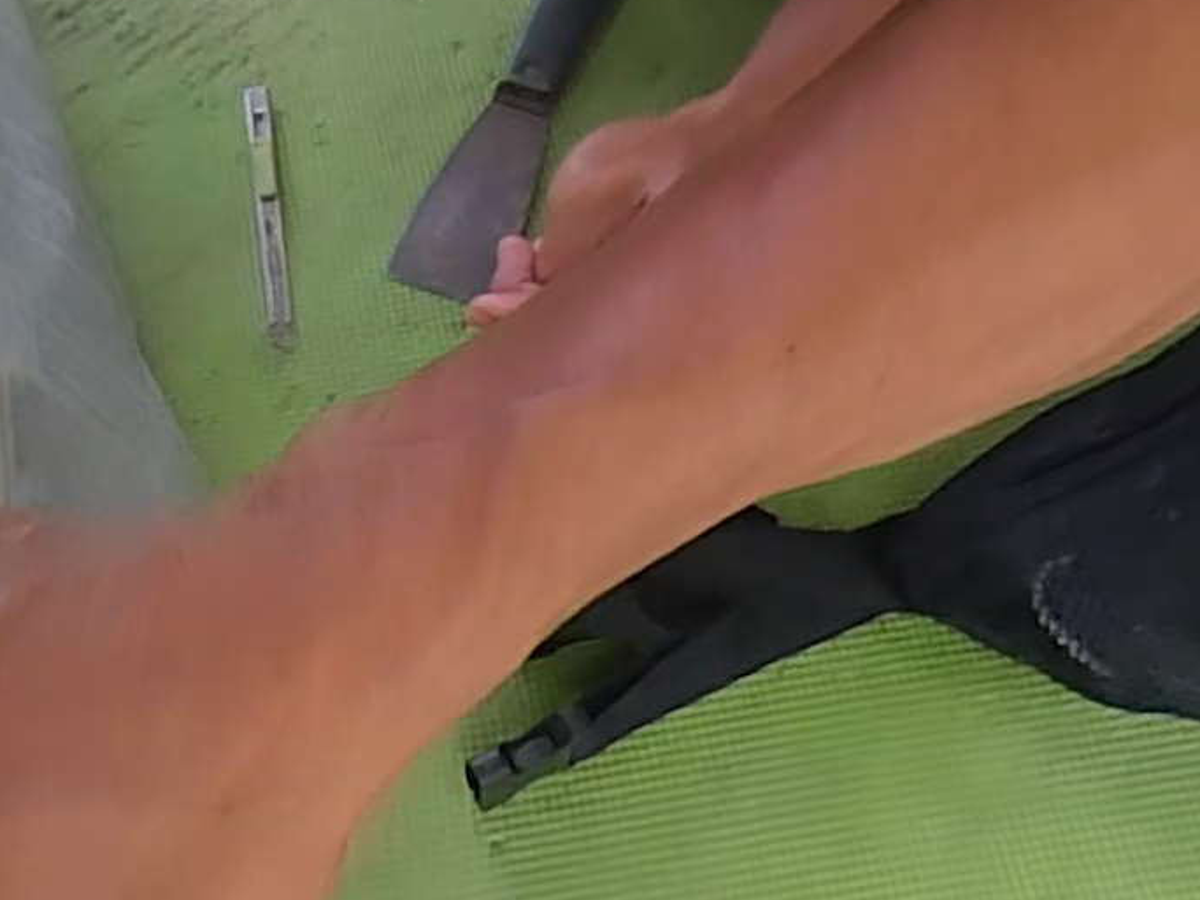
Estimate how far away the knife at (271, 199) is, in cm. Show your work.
Opposite edges: (255, 85), (281, 344)
Actual size parallel to the image plane: about 11.2 cm
Size in the image = sqrt((281 - 255)^2 + (344 - 85)^2) = 260 px
Focal length: about 1180 px
Depth = focal length * actual size / size in the image = 1180 * 11.2 / 260 = 50.8 cm
